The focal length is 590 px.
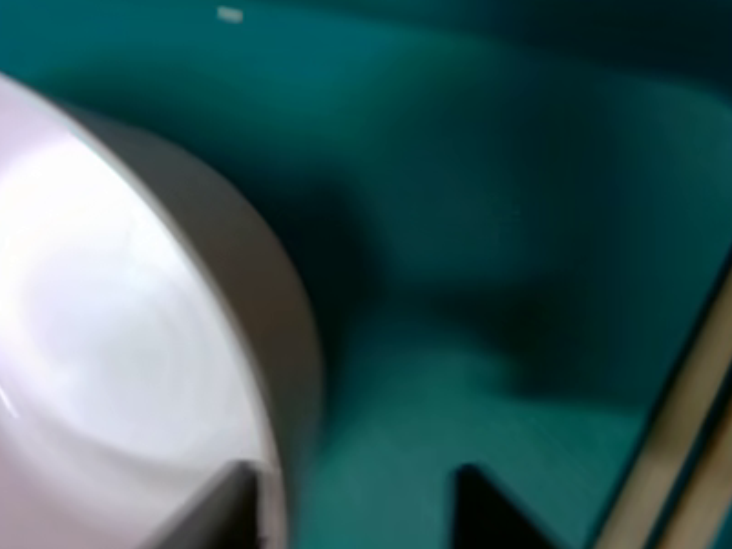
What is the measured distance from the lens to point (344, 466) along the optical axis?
12.9 cm

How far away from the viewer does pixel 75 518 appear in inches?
5.20

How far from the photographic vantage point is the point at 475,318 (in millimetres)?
112

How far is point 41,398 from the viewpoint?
136mm

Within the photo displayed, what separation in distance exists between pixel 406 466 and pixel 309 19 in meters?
0.091

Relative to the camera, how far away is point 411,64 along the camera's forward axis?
10.5 cm

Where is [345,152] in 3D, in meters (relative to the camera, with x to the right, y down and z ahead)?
(-0.004, -0.023, 0.113)

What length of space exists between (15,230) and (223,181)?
1.90 inches

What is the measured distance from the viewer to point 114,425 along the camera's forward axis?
133mm

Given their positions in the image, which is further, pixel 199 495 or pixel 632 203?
pixel 199 495

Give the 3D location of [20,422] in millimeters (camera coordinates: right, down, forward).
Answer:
(-81, 35, 136)

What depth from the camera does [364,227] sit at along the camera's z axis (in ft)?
0.377

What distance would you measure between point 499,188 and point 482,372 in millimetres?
35

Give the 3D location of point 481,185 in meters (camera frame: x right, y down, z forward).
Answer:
(0.020, -0.016, 0.106)

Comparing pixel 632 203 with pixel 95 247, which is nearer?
pixel 632 203

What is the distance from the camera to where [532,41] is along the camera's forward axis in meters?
0.099

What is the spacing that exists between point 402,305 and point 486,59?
47mm

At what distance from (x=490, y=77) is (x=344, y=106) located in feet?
0.088

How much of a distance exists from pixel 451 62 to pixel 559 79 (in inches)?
0.72

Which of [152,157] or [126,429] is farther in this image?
[126,429]

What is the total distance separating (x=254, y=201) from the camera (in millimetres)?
120
